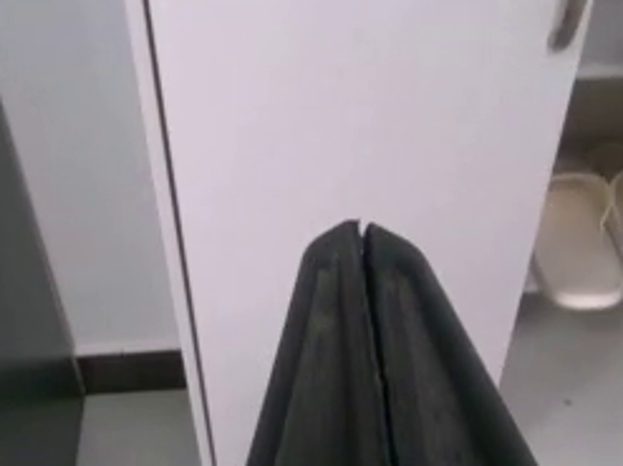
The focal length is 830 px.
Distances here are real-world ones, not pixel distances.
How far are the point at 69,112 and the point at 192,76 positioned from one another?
0.44 m

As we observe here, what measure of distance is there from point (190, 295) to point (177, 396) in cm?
60.4

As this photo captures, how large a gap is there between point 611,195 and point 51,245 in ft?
2.14

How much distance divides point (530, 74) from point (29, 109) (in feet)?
1.86

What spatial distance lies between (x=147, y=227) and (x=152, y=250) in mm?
40

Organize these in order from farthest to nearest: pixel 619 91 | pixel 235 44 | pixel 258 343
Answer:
pixel 619 91 > pixel 258 343 > pixel 235 44

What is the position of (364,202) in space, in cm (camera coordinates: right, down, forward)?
(3.7, -2.1, 60.3)

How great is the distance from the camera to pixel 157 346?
116.4cm

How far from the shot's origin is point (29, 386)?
0.92 meters

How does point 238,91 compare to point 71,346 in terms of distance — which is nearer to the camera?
point 238,91

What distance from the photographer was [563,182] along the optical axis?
2.900 ft

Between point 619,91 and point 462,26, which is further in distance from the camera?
point 619,91

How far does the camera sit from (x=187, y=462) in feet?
3.66

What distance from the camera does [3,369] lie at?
837 mm

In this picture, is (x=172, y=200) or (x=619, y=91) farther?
(x=619, y=91)

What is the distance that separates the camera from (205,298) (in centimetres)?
64.6

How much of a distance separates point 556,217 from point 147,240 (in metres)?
0.48

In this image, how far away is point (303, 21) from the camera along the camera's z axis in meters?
0.50

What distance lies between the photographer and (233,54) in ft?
1.67

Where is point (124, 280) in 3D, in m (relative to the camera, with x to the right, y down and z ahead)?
(-0.244, 0.064, 1.081)

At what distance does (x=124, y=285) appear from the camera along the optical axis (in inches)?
42.83

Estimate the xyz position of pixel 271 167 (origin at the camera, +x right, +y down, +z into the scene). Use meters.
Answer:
(-0.028, -0.044, 0.572)

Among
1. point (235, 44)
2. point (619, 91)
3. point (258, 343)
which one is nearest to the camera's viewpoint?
point (235, 44)
